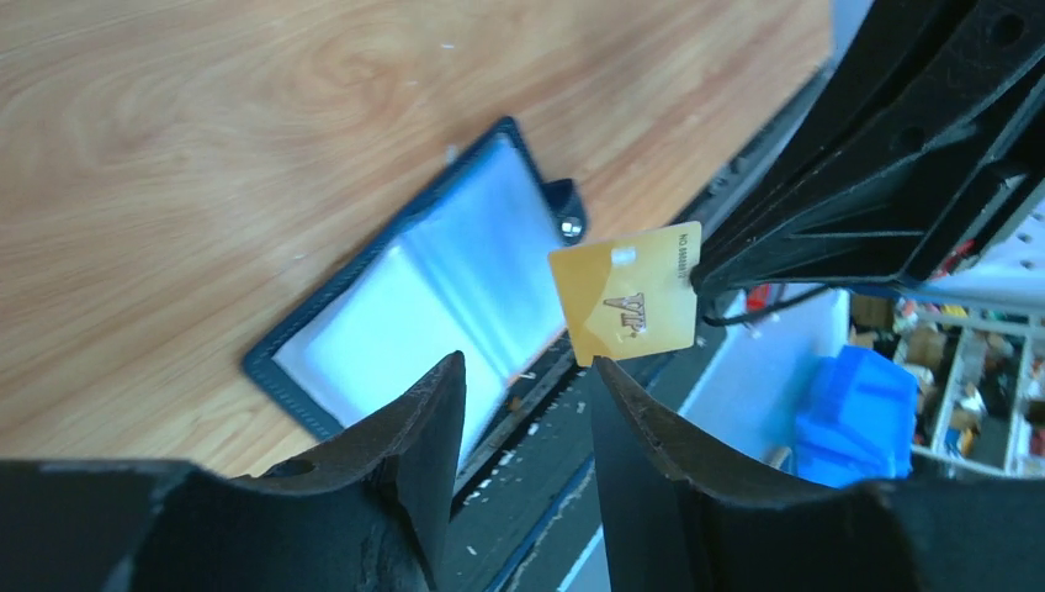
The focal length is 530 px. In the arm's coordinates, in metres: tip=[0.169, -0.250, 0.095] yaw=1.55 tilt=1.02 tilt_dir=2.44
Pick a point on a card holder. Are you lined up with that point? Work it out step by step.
Card holder: pixel (444, 289)
Where the gripper would land, going straight down: (379, 320)
Error right in the image ≈ 0.031 m
Error up in the image ≈ 0.010 m
Image right, in the arm's axes = (cos(yaw), sin(yaw)) = (cos(1.55), sin(1.55)) = (0.021, 1.000)
Image up, in the arm's axes = (-sin(yaw), cos(yaw)) = (-1.000, 0.021)
Move = error right × image right + error up × image up = 0.031 × (0.021, 1.000) + 0.010 × (-1.000, 0.021) = (-0.009, 0.031) m
Target = tip + move = (0.169, -0.250) + (-0.009, 0.031) = (0.160, -0.219) m
Length of the move = √((-0.009)² + 0.031²) = 0.032 m
Lined up (within 0.02 m)? 0.032 ≥ 0.02, so no
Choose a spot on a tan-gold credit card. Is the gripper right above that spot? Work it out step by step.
Tan-gold credit card: pixel (621, 276)
Where the gripper would land, going straight down: (379, 320)
Error right in the image ≈ 0.063 m
Error up in the image ≈ 0.018 m
Image right, in the arm's axes = (cos(yaw), sin(yaw)) = (cos(1.55), sin(1.55)) = (0.021, 1.000)
Image up, in the arm's axes = (-sin(yaw), cos(yaw)) = (-1.000, 0.021)
Move = error right × image right + error up × image up = 0.063 × (0.021, 1.000) + 0.018 × (-1.000, 0.021) = (-0.017, 0.063) m
Target = tip + move = (0.169, -0.250) + (-0.017, 0.063) = (0.152, -0.187) m
Length of the move = √((-0.017)² + 0.063²) = 0.065 m
Lined up (within 0.02 m)? 0.065 ≥ 0.02, so no
